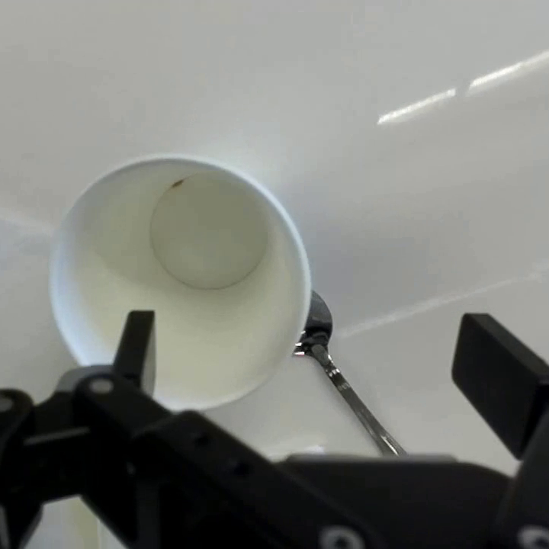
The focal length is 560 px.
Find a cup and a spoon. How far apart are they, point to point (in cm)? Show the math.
Cup: pixel (183, 293), depth ≈ 30.2 cm
Spoon: pixel (351, 388), depth ≈ 30.4 cm
Offset in the image plane ≈ 10.5 cm
Depth offset = 30.4 - 30.2 = 0.2 cm
Distance = √(offset in the image plane² + depth offset²) = √(10.5² + 0.2²) = 10.5 cm
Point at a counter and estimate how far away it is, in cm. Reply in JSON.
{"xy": [415, 206], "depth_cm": 27.8}
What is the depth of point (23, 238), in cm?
30.9
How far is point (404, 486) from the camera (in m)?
0.090
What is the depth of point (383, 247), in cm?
28.5
